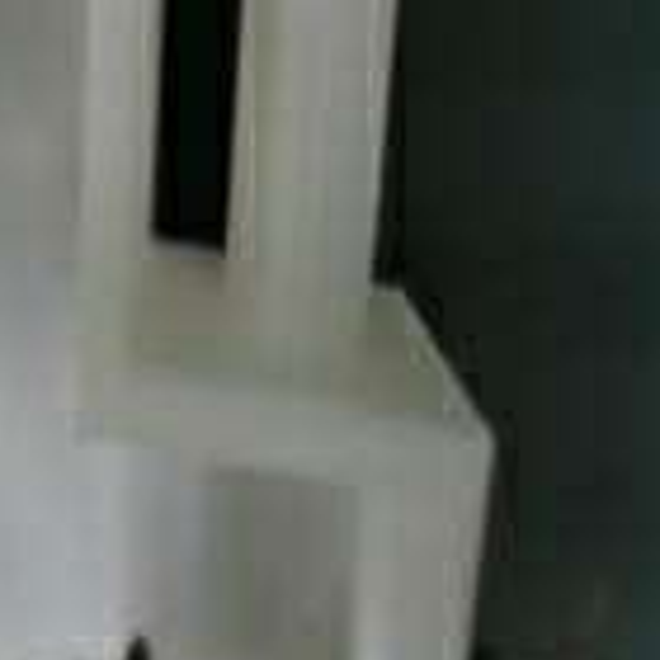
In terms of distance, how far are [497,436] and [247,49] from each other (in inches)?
1.74

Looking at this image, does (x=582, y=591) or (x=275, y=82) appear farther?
(x=582, y=591)

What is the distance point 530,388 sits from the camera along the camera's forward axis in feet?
0.32

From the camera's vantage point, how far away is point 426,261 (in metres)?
0.09

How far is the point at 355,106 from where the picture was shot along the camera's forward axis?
0.07 m

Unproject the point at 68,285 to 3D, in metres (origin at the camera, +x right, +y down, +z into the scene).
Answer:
(-0.030, -0.003, 0.083)

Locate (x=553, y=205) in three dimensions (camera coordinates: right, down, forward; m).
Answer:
(0.027, -0.008, 0.093)

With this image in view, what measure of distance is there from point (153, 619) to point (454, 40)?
0.176 ft

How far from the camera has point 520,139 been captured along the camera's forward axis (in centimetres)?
9.1

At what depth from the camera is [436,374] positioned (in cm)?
7.1

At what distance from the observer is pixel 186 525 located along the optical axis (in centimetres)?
9.0

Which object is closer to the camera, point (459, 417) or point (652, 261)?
point (459, 417)

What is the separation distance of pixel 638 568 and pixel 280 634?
0.05m

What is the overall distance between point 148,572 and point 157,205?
26mm

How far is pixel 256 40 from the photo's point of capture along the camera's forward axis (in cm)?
7.1

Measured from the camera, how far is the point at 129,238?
5.9 cm

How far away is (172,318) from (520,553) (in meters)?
0.05

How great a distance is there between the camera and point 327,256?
0.07m

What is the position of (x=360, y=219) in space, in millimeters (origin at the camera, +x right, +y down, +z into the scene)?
(3, -6, 73)
